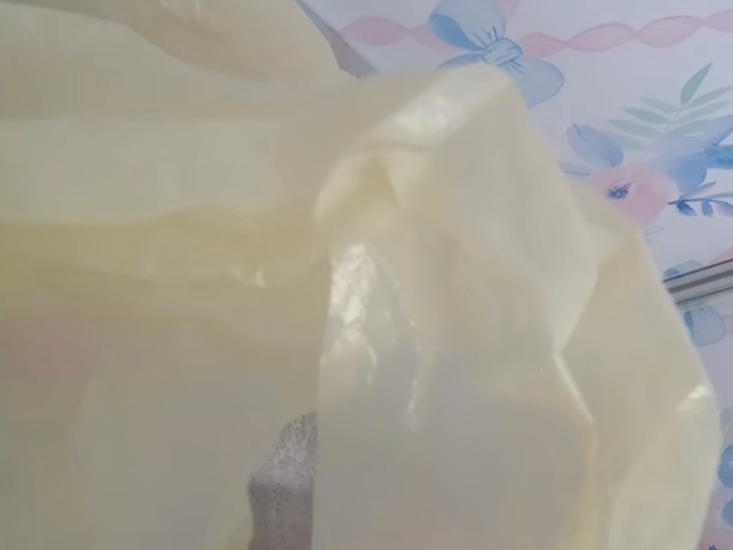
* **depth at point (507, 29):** 53.2 cm
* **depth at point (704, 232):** 78.3 cm
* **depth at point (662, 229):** 77.8 cm
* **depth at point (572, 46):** 54.4 cm
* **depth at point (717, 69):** 56.2 cm
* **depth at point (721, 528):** 75.6 cm
